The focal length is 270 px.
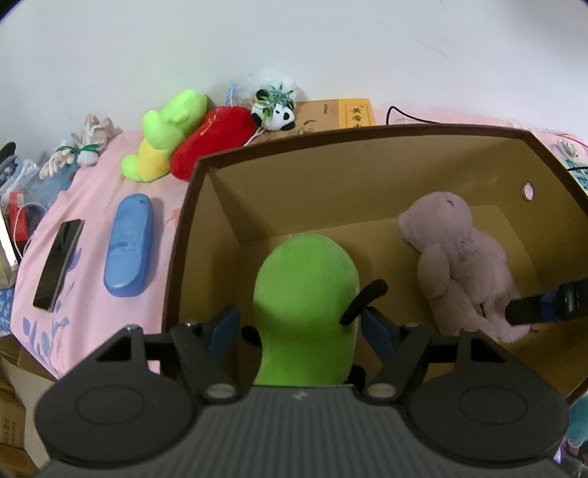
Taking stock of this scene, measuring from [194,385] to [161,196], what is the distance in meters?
0.37

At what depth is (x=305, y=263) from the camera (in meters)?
0.17

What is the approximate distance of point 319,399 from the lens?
5.5 cm

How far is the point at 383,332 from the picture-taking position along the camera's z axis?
109 mm

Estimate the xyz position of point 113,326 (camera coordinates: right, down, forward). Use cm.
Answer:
(-21.8, 9.4, 25.0)

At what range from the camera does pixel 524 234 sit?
9.29 inches

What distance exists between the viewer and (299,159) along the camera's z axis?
203mm

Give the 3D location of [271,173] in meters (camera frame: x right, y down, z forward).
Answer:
(-0.025, -0.056, 0.211)

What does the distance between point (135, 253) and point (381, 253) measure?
268 mm

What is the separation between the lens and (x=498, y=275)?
185mm

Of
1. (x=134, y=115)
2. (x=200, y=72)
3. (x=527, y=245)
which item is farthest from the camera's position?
(x=134, y=115)

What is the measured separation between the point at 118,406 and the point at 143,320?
0.25 meters

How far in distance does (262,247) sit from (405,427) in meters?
0.24

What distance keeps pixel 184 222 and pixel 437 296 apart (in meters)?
0.19

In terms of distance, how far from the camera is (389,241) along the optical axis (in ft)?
0.85

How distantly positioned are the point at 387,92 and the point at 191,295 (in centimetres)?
44.3

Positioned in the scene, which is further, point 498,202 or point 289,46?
point 289,46

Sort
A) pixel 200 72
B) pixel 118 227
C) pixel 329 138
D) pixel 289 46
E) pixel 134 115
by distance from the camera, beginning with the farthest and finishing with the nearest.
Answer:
1. pixel 134 115
2. pixel 200 72
3. pixel 289 46
4. pixel 118 227
5. pixel 329 138

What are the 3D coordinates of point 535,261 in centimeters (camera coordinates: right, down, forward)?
(25.7, 1.9, 22.0)

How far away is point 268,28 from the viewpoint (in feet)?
1.08

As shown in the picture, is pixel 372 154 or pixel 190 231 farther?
pixel 372 154

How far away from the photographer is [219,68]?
0.39 metres

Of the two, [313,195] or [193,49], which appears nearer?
[313,195]
